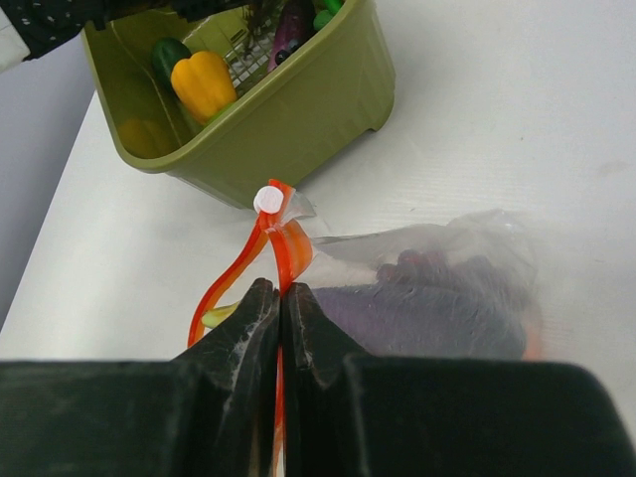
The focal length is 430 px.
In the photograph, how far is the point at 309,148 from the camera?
1.385 feet

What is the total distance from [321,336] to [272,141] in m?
0.313

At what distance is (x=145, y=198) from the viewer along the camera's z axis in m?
0.599

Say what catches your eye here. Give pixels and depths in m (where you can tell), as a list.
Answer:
- clear soft plastic bag (455,268)
- thin red-orange zipper strip (283,260)
- white table (516,119): 0.412 m

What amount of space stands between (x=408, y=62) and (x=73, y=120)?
2.016ft

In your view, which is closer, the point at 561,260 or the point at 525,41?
the point at 561,260

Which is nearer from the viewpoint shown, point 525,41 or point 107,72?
point 525,41

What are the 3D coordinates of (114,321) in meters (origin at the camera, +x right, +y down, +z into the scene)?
(-0.270, 0.110, 0.550)

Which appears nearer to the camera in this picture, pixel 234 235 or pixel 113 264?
pixel 234 235

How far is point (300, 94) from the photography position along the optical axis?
357 mm

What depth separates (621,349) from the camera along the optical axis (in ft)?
1.068

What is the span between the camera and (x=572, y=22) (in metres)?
0.420

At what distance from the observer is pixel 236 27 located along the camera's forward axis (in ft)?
1.965

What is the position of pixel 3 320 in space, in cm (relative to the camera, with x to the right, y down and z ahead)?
(-53.3, 13.9, 68.5)

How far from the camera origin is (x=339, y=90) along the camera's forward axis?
378mm

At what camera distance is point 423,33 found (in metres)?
0.488

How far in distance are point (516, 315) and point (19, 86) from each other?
2.588 feet

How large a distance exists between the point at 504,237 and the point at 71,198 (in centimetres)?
64.6
